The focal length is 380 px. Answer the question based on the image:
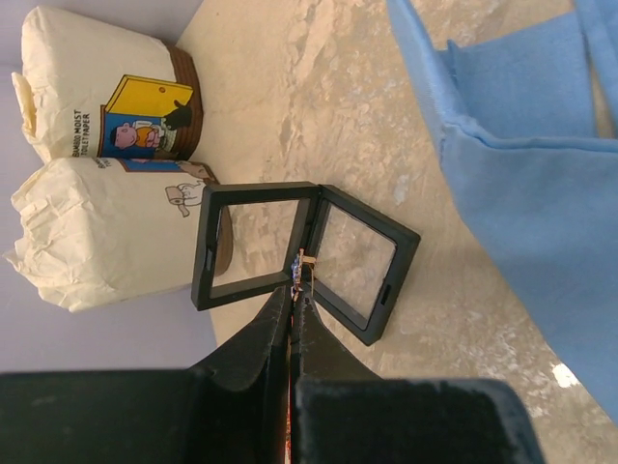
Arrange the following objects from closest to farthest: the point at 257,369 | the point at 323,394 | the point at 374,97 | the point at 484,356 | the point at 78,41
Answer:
the point at 323,394 < the point at 257,369 < the point at 484,356 < the point at 374,97 < the point at 78,41

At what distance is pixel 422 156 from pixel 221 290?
0.128 meters

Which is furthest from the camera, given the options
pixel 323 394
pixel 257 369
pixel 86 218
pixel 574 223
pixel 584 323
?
pixel 86 218

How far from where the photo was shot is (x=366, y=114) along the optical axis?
0.661 feet

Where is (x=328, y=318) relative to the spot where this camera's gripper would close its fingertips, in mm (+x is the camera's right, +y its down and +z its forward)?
(17, 30, 97)

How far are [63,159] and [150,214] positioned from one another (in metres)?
0.072

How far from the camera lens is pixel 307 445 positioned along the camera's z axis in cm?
2.9

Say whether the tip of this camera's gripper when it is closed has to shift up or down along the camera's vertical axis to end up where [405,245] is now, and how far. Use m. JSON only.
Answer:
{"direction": "up", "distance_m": 0.020}

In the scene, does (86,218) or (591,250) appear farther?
(86,218)

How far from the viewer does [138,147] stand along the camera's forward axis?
1.022ft

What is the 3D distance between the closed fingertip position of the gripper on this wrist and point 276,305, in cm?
2.9

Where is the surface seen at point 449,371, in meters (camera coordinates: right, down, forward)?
(0.066, 0.067, 0.184)

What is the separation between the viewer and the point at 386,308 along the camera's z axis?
0.649ft

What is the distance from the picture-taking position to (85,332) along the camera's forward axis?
0.327m

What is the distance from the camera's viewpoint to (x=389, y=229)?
0.189 m

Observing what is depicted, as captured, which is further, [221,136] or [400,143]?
[221,136]

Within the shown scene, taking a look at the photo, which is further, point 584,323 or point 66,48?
point 66,48

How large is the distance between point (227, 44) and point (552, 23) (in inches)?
9.03

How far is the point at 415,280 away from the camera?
0.192m

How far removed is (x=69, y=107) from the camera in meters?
0.265

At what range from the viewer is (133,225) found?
26.4 cm

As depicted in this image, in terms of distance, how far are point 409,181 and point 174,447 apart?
0.569 feet

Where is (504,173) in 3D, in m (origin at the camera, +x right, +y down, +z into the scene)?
(0.047, -0.015, 0.093)

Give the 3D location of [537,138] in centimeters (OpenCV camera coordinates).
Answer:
(5.0, -2.2, 8.4)

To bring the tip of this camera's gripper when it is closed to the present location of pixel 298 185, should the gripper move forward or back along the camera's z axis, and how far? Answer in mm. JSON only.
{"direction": "forward", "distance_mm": 62}

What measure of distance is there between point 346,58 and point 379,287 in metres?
0.128

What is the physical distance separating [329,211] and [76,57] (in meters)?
0.217
